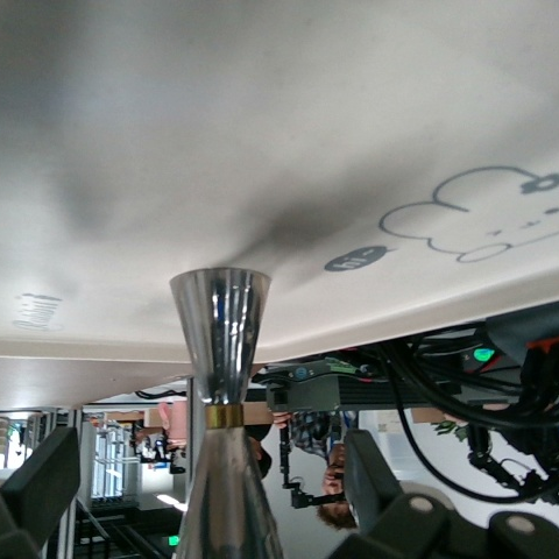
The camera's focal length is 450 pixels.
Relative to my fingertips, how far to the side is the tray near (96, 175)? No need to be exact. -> Left: 2 centimetres
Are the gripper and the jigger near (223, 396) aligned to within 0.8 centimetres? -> No
